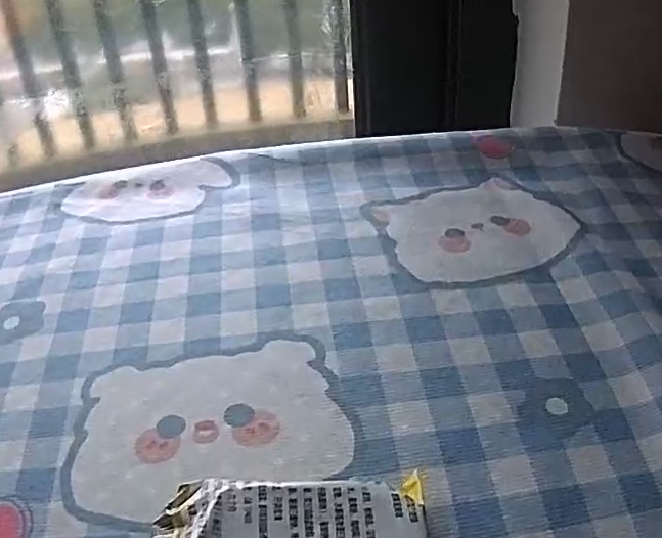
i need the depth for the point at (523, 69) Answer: Roughly 46.7cm
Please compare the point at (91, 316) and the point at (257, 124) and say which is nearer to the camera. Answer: The point at (91, 316)
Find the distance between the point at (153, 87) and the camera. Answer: Roughly 54.3cm
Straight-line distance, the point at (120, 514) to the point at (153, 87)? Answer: Roughly 44.9cm
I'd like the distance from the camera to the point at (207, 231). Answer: Roughly 30.4cm
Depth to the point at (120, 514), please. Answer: Roughly 17.9cm
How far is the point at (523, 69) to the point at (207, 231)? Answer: Roughly 30.4cm
